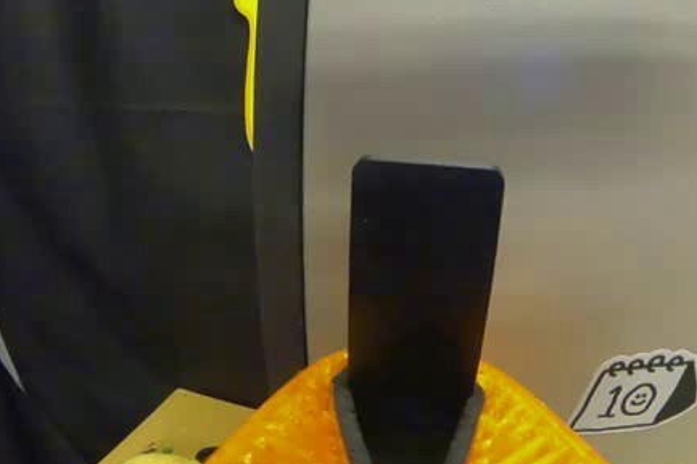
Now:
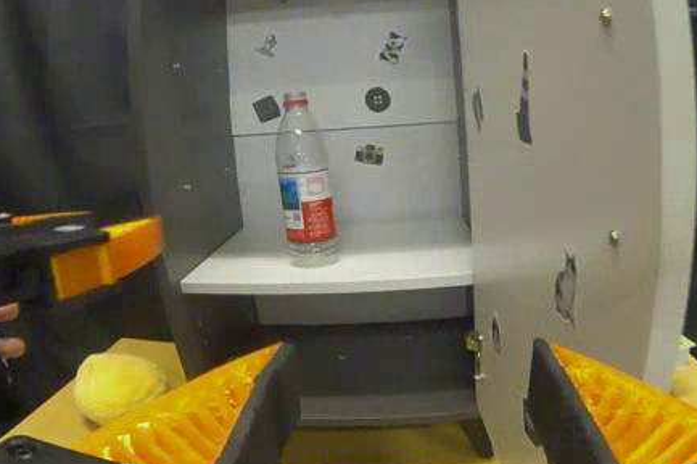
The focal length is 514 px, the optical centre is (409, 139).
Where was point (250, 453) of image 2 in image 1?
on the gripper
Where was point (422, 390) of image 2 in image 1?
out of view
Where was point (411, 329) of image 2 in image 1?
hidden
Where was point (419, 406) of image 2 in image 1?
out of view
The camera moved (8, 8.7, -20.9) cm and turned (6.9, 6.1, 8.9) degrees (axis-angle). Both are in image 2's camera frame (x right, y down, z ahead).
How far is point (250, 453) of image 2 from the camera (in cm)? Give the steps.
Same point in image 1: it moves with the camera, so can't triangulate
Estimated depth ≈ 9.2 cm
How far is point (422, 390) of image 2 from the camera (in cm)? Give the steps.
Same point in image 1: out of view, so can't triangulate
Estimated depth ≈ 59.2 cm
